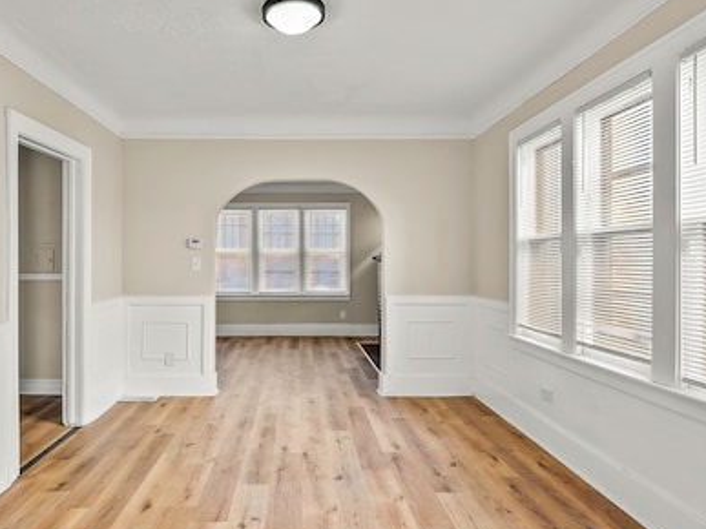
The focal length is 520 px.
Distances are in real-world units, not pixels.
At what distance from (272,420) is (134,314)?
1720 mm

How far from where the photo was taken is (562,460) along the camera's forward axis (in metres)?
3.42

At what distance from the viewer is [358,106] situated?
175 inches

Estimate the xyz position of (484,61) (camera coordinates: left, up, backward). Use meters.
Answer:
(-0.86, 1.35, -3.51)

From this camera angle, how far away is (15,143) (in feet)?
9.23

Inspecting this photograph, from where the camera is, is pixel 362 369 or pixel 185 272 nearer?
pixel 185 272

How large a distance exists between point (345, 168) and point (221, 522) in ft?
10.8

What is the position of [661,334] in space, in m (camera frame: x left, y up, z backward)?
(-1.40, -0.31, -2.56)

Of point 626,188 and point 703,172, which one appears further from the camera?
point 626,188

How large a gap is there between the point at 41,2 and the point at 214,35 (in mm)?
895

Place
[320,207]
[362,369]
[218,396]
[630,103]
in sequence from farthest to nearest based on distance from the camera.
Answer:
[320,207], [362,369], [218,396], [630,103]

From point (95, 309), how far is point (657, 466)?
384 centimetres

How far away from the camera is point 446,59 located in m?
3.44

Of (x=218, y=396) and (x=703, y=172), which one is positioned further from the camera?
(x=218, y=396)

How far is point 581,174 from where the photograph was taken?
10.9ft

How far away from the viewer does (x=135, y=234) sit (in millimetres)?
4775

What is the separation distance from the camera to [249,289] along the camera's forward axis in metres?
8.51

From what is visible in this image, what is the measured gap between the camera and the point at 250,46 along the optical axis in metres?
3.08

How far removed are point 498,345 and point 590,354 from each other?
130 centimetres

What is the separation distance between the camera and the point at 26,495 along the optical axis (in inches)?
108

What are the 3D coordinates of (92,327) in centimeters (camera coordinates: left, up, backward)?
(210, -50, -402)

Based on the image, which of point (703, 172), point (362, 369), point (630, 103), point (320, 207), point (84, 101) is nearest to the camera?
point (703, 172)

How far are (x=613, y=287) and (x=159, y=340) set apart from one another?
3.73 metres
